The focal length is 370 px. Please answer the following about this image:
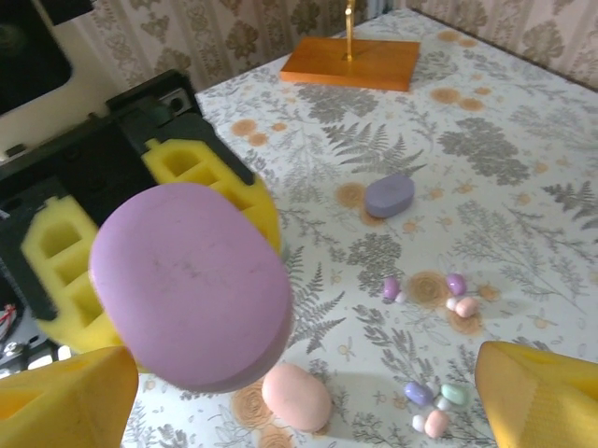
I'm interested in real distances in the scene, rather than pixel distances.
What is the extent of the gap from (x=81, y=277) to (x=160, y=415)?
0.269m

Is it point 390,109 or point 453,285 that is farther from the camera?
point 390,109

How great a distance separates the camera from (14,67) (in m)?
0.105

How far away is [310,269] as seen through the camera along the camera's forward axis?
0.391 meters

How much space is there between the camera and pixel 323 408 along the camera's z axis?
0.284 metres

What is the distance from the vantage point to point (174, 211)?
0.093m

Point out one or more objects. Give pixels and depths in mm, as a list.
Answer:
- bench (523, 168): 438 mm
- earbuds (436, 426): 276 mm

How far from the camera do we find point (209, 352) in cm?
7.9

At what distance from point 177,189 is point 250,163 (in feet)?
1.364

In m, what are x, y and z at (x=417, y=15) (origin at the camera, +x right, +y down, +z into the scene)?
(0.227, -0.410, 0.710)

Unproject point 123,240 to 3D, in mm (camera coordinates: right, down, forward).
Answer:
(-43, 4, 89)

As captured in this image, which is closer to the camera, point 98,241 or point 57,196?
point 98,241

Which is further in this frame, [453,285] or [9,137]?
[453,285]

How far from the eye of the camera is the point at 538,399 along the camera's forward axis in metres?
0.071

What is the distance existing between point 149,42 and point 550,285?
679mm

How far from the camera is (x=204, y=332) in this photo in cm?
7.9

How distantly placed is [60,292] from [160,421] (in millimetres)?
269

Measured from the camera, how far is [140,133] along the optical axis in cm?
12.8
